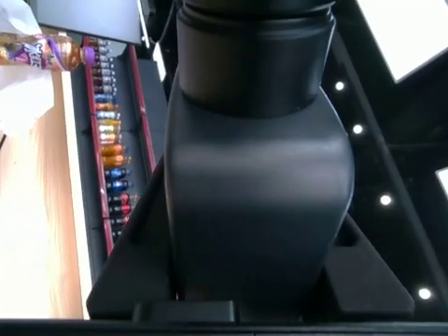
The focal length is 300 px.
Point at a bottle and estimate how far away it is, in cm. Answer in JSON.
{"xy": [44, 51], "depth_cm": 49.6}
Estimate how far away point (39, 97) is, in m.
0.534
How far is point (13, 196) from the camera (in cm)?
63.0
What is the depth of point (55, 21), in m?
0.713
